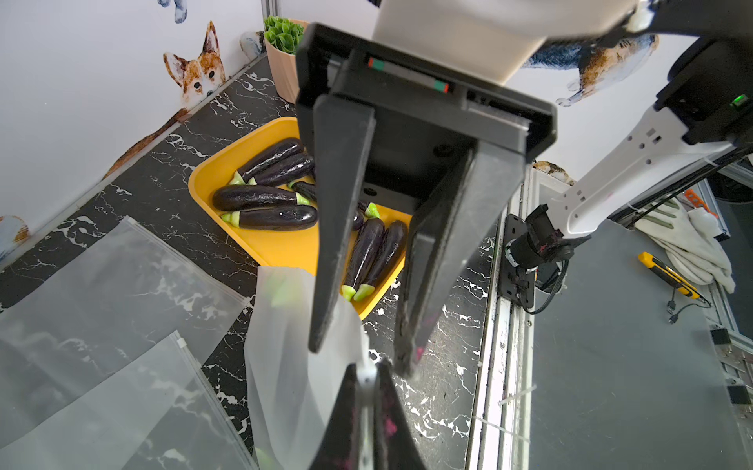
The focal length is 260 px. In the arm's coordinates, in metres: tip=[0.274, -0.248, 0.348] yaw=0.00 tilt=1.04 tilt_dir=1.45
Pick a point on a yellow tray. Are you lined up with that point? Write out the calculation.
Yellow tray: pixel (275, 248)
Spot straight below the gripper: (321, 396)
Error right in the image ≈ -0.095 m
Error up in the image ≈ 0.204 m
Image right, in the arm's axes = (cos(yaw), sin(yaw)) = (cos(0.00), sin(0.00)) = (1.000, 0.000)
Image up, in the arm's axes = (-sin(yaw), cos(yaw)) = (0.000, 1.000)
Move = error right * image right + error up * image up = -0.095 * (1.000, 0.000) + 0.204 * (0.000, 1.000) = (-0.095, 0.204) m
New position = tip + move = (0.274, -0.248) + (-0.095, 0.204) = (0.179, -0.044) m
Distance to move = sqrt((-0.095)^2 + 0.204^2) = 0.225 m
Lined up (within 0.02 m)? 0.225 >= 0.02, so no
